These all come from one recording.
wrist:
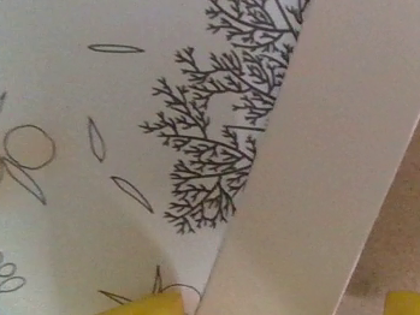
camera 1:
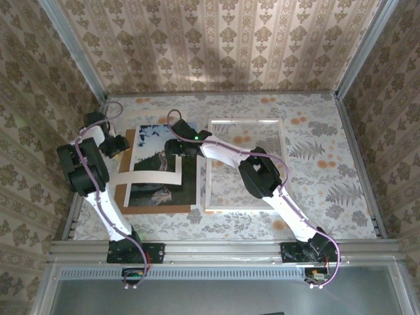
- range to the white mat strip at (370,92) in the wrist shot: 8.1 centimeters.
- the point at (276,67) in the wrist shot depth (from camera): 8.7 centimeters.
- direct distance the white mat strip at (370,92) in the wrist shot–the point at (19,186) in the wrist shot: 6.5 centimeters.
